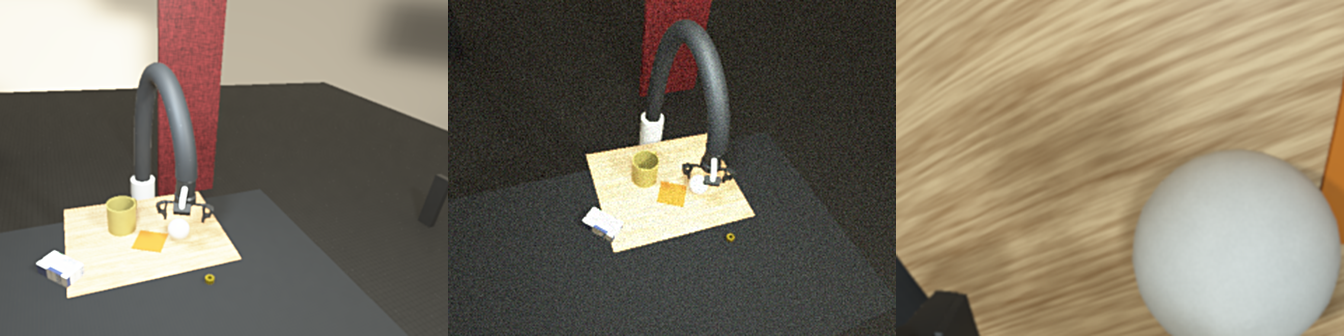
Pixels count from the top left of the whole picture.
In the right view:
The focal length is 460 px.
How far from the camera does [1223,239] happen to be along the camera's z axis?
112 mm

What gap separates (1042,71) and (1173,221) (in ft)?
0.246

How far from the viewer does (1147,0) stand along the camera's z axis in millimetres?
147

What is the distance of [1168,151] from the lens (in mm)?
167

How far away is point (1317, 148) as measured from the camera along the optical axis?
15.9cm

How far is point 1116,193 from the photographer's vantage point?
0.177m

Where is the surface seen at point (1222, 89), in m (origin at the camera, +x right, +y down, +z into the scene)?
(0.035, -0.027, 0.155)

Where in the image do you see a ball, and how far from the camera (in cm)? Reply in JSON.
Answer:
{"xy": [1237, 253], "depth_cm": 11.0}

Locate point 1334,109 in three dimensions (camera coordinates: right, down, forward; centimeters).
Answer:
(7.6, -2.2, 15.2)

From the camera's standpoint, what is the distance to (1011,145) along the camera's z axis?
174 millimetres

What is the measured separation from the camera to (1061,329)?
0.209m

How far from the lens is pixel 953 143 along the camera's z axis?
17.6 centimetres
